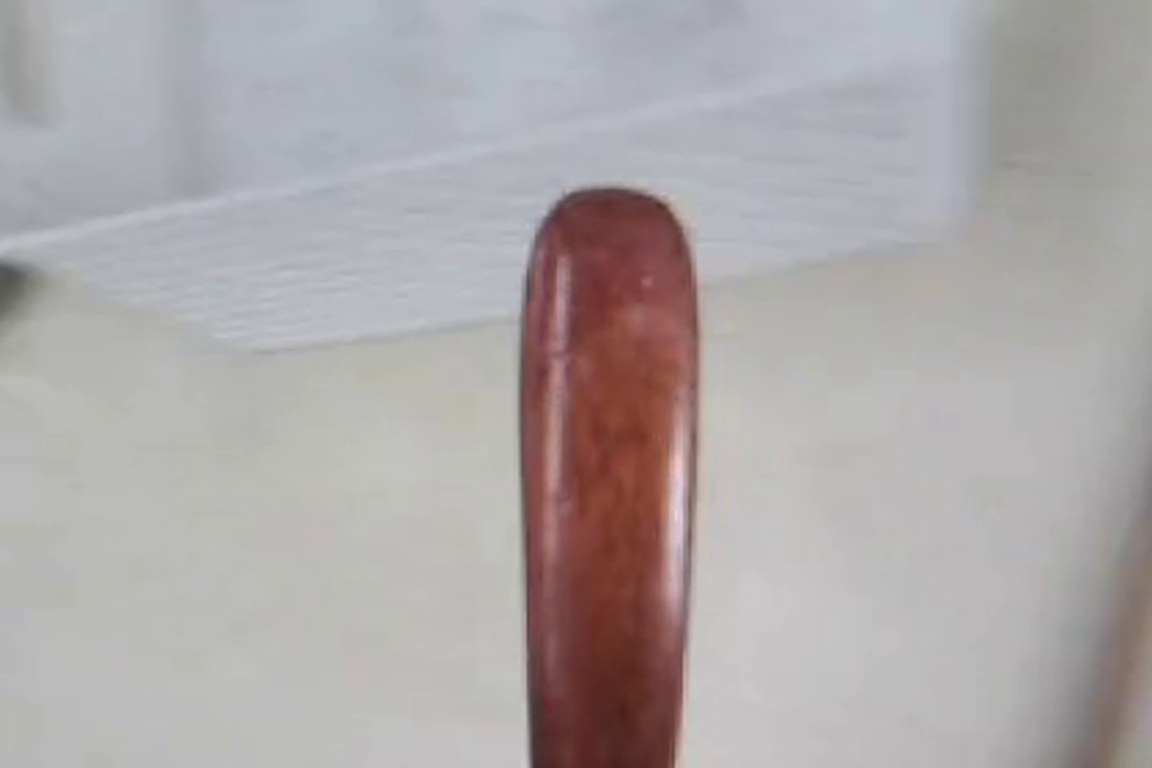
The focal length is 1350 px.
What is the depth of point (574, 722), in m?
0.103
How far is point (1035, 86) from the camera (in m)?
0.294
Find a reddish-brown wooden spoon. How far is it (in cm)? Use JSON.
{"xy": [610, 322], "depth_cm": 8.9}
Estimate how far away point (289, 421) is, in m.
0.340
